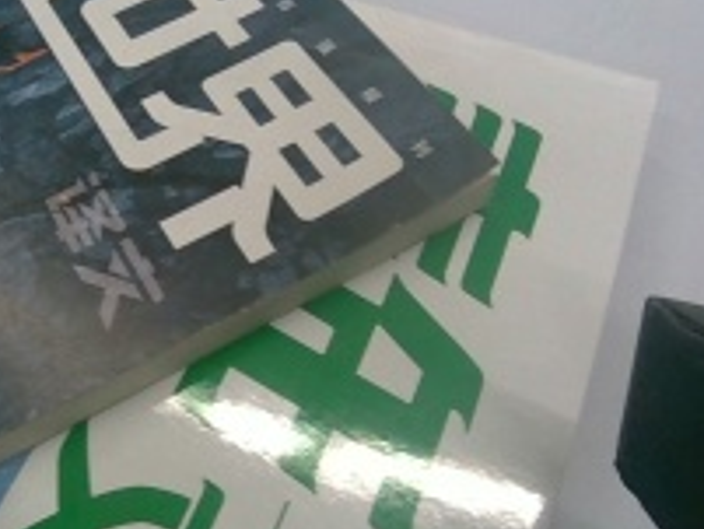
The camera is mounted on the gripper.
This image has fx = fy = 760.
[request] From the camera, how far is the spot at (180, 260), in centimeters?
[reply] Depth: 11.9 cm.
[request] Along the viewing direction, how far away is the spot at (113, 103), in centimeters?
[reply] Looks like 12.4 cm.
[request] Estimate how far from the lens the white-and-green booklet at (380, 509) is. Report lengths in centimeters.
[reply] Close to 11.0 cm.
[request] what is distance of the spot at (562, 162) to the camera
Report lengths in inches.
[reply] The camera is 5.7 in from the spot at (562, 162).
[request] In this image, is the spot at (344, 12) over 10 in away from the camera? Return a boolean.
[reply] False
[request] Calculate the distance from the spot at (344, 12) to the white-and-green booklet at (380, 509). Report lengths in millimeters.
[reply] About 88 mm.
